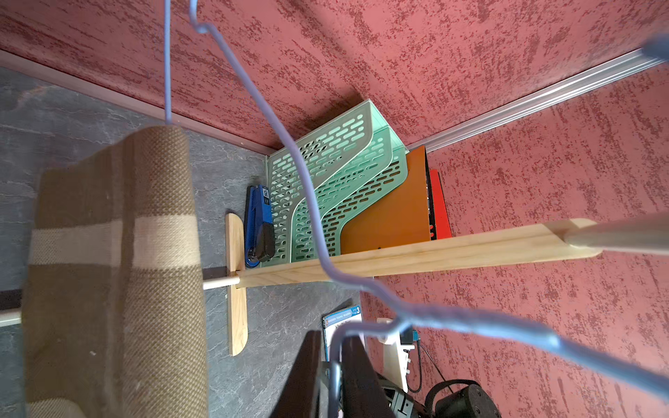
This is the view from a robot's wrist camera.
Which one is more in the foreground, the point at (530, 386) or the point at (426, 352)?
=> the point at (530, 386)
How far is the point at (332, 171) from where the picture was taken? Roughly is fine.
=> approx. 0.42 m
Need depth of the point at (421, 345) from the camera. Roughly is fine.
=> approx. 0.69 m
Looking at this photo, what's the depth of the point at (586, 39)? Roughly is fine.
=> approx. 0.42 m
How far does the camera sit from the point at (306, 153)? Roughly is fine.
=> approx. 0.48 m
